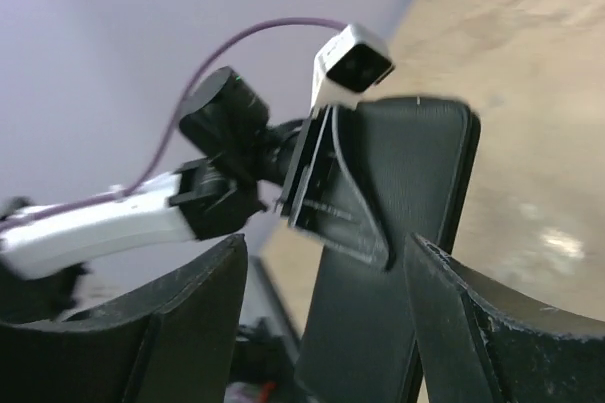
Measured along the approach axis, the fingertips are short of the black case at (410,147) by 95 mm.
In the photo, the black case at (410,147) is found to the right of the gripper.
